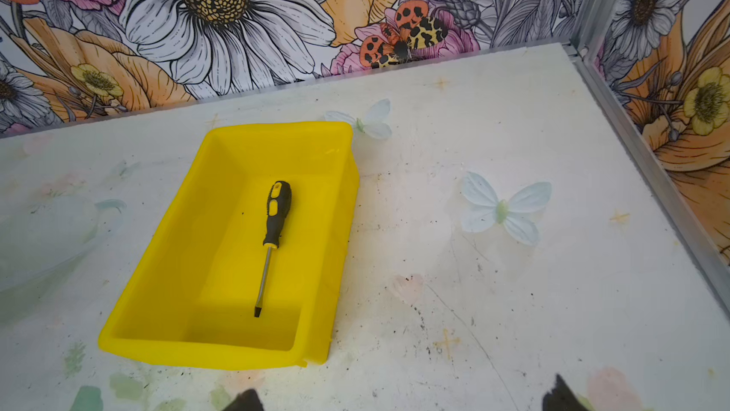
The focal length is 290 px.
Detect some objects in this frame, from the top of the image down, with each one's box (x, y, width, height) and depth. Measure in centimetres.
yellow plastic bin: [99, 122, 260, 248], 29.4 cm
black and yellow screwdriver: [255, 181, 37, 136], 33.9 cm

